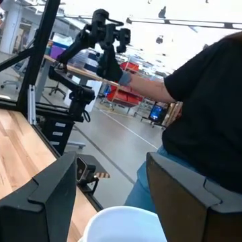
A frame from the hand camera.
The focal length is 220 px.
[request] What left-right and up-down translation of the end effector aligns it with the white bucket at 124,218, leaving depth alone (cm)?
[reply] 3cm to the right; 13cm down
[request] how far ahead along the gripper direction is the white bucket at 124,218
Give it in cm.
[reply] 10cm
